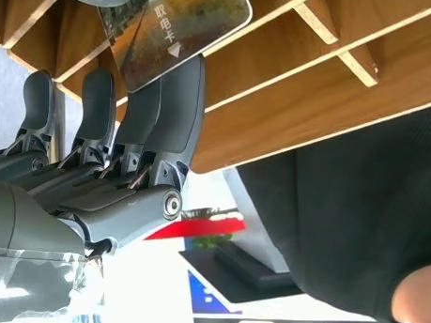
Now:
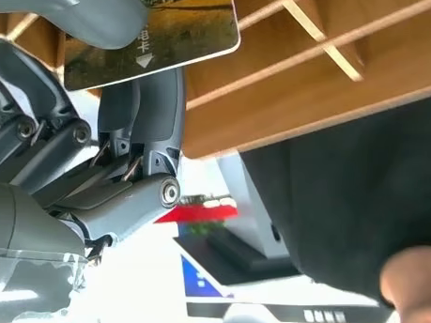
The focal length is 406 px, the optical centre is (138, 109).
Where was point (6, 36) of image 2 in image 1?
[3, 44]
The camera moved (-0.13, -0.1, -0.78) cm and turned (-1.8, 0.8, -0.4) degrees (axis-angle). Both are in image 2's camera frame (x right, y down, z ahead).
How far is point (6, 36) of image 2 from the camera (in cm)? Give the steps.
Same point in image 1: (3, 44)
Lens distortion: small
Corrected for the turn = (3, 44) rotated by (1.8, -0.8, 0.4) degrees = (-4, 30)
Parallax in x = -4 - 6 = -10 px
Pixels from centre = -4 - 138 = -142 px
Depth = (focal length × move right - pixels from centre × move ahead) / parallax = (406 × (-0.13) - (-142) × (-0.78)) / (-10) = (-52.78 - 110.76) / (-10) = -163.54 / (-10) = 16.4 cm
